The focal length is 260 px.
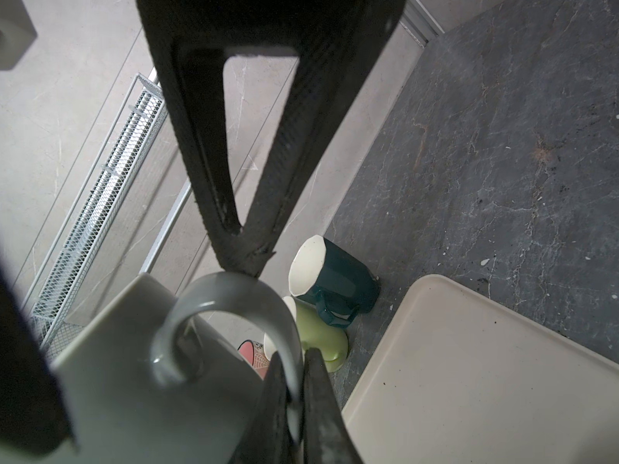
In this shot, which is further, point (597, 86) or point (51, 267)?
point (51, 267)

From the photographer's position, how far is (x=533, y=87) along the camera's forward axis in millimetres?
311

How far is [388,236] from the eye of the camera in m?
0.41

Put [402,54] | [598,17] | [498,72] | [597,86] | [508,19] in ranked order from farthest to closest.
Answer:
[402,54] → [508,19] → [498,72] → [598,17] → [597,86]

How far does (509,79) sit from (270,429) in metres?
0.45

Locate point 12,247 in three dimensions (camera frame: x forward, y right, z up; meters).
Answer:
(0.453, -0.548, -0.026)

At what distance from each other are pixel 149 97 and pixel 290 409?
53.7 centimetres

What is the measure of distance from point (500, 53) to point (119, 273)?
2.465 feet

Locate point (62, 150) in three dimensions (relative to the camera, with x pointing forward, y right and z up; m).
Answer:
(0.442, -0.446, 0.137)

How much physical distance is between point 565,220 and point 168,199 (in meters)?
0.59

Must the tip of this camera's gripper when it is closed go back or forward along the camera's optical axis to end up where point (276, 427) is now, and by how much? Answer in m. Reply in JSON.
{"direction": "back", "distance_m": 0.029}

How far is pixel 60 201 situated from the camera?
0.46 meters

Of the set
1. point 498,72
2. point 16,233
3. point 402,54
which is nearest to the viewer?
point 498,72

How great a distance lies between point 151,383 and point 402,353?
0.942ft

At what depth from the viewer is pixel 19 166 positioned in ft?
1.42

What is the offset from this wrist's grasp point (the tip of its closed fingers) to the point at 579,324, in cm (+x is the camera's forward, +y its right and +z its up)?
(10.8, 20.4, -1.7)

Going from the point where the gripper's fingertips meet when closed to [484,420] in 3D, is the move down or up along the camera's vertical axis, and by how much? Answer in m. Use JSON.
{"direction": "down", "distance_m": 0.097}

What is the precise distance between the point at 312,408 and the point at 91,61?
61.0 cm

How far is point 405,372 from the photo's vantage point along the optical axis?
0.970 feet

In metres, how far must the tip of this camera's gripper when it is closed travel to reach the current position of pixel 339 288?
0.27

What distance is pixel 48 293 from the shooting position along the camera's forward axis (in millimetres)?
459

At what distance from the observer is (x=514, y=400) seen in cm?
21.6

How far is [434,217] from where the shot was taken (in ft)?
1.15

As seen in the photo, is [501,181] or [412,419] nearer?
[412,419]

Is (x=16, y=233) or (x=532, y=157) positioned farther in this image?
(x=16, y=233)

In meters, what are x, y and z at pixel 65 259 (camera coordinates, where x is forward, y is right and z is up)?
(0.455, -0.446, -0.047)

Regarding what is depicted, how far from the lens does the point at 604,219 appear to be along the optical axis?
0.22 m
